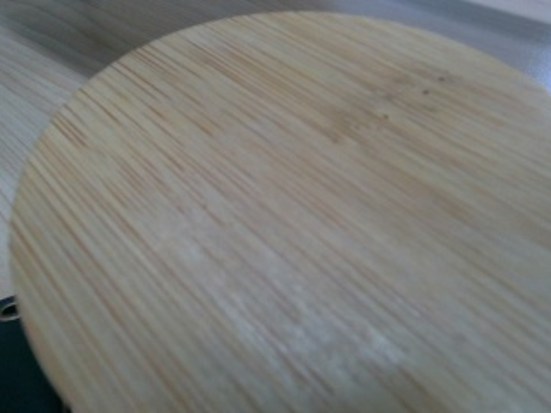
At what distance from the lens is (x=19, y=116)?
0.626ft

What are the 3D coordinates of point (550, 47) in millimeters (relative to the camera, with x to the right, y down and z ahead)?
(170, -99, 246)

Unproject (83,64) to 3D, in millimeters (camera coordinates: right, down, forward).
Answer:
(-118, -87, 221)

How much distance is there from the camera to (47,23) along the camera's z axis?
0.25 m

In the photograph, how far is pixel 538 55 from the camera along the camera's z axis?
0.24 metres

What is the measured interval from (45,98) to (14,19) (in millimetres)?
106

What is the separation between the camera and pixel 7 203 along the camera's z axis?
6.15 inches

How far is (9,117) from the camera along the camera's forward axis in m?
0.19

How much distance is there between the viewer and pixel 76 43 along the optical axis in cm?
23.3

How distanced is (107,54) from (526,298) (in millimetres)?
247

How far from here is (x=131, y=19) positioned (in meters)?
0.25

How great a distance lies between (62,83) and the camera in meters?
0.21

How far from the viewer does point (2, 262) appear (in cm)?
13.9

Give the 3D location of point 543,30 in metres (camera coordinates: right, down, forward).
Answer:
(0.176, -0.116, 0.260)
